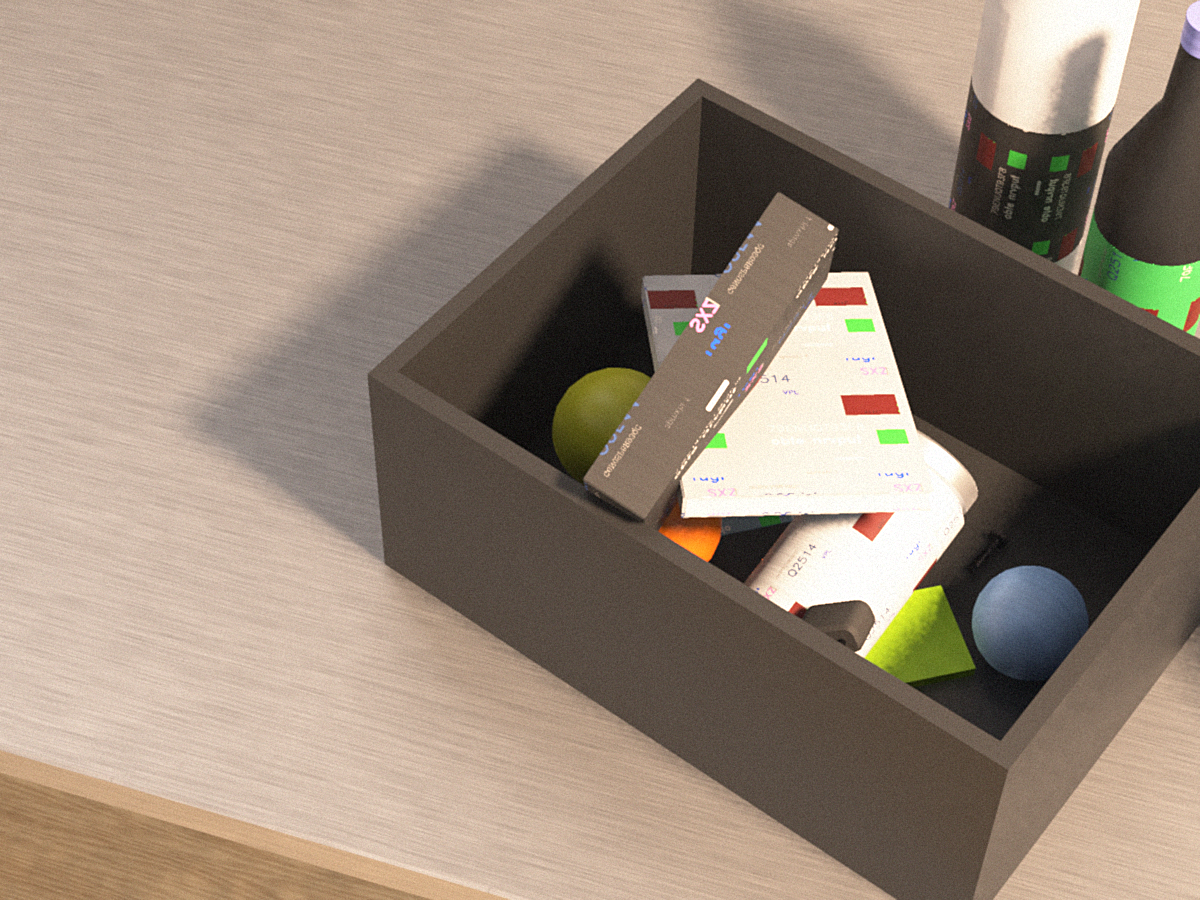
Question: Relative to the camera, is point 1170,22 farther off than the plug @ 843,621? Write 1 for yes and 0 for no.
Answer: 1

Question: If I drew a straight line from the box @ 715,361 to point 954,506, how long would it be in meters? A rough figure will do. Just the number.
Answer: 0.2

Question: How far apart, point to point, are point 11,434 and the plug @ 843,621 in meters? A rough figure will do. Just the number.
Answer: 0.5

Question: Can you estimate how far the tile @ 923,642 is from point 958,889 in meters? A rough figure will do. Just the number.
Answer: 0.2

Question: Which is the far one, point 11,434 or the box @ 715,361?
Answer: point 11,434

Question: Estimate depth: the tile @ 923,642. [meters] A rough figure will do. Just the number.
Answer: 1.4

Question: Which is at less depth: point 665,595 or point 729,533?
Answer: point 665,595

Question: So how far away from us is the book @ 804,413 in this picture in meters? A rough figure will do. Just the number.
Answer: 1.3

